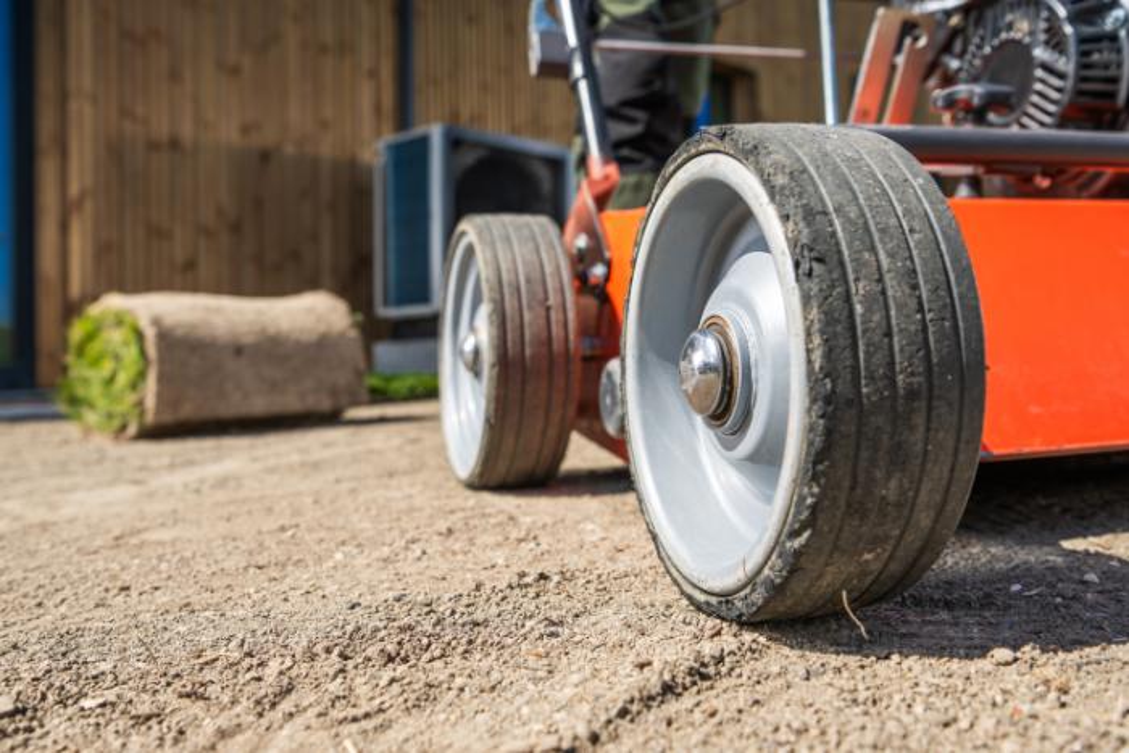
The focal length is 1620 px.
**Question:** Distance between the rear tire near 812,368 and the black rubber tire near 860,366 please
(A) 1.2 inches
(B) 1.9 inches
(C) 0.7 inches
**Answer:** C

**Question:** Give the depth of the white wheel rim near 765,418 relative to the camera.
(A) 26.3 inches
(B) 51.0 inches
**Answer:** A

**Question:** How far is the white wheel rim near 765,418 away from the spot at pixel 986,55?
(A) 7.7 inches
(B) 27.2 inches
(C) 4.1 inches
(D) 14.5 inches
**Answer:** D

